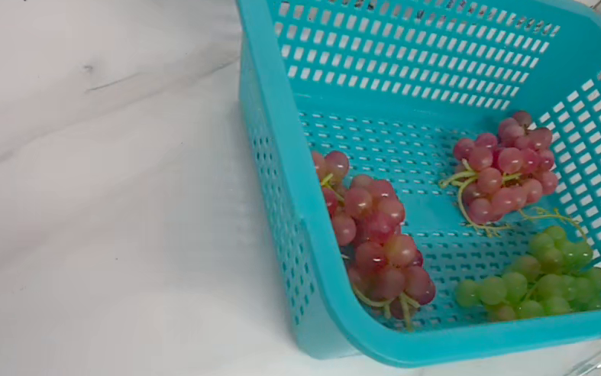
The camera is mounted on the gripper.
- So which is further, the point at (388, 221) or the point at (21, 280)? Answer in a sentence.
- The point at (388, 221) sits farther back.
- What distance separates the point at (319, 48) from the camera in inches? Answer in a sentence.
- Its depth is about 15.1 in.
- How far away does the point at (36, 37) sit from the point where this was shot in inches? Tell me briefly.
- Close to 13.2 in.
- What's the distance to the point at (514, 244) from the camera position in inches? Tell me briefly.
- Depth: 16.4 in.
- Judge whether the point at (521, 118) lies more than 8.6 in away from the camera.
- Yes.
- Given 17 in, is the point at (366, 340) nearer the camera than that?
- Yes.
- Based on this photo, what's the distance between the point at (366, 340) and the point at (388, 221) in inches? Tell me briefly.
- About 5.3 in.
